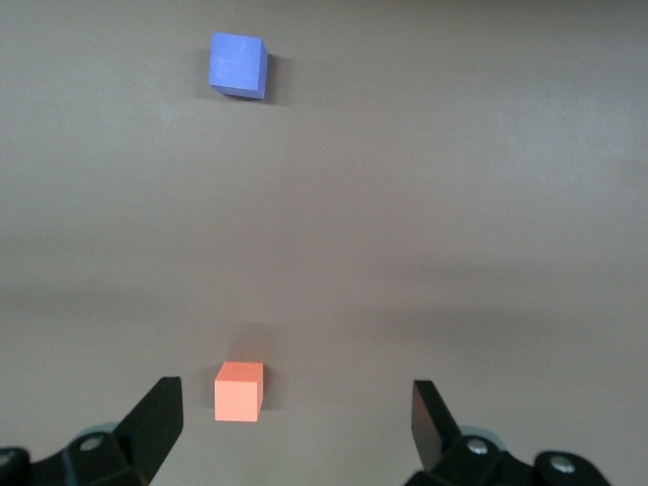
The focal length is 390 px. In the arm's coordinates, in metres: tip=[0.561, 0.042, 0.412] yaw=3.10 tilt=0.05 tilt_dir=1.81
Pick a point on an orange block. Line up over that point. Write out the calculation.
Orange block: pixel (239, 380)
Going straight down, the gripper lands at: (312, 239)
Gap right in the image ≈ -0.109 m
Gap up in the image ≈ -0.198 m
Image right, in the arm's axes = (cos(yaw), sin(yaw)) = (cos(3.10), sin(3.10)) = (-0.999, 0.042)
Image up, in the arm's axes = (-sin(yaw), cos(yaw)) = (-0.042, -0.999)
Move = gap right · image right + gap up · image up = -0.109 · (-0.999, 0.042) + (-0.198) · (-0.042, -0.999) = (0.117, 0.193) m
New position = tip + move = (0.561, 0.042) + (0.117, 0.193) = (0.678, 0.235) m
Length of the move = √(0.117² + 0.193²) = 0.226 m
Lined up before the move (within 0.02 m)? 0.226 ≥ 0.02, so no
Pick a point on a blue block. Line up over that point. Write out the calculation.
Blue block: pixel (239, 56)
Going straight down, the gripper lands at: (312, 239)
Gap right in the image ≈ -0.082 m
Gap up in the image ≈ 0.234 m
Image right, in the arm's axes = (cos(yaw), sin(yaw)) = (cos(3.10), sin(3.10)) = (-0.999, 0.042)
Image up, in the arm's axes = (-sin(yaw), cos(yaw)) = (-0.042, -0.999)
Move = gap right · image right + gap up · image up = -0.082 · (-0.999, 0.042) + 0.234 · (-0.042, -0.999) = (0.072, -0.237) m
New position = tip + move = (0.561, 0.042) + (0.072, -0.237) = (0.633, -0.195) m
Length of the move = √(0.072² + (-0.237)²) = 0.248 m
Lined up before the move (within 0.02 m)? 0.248 ≥ 0.02, so no
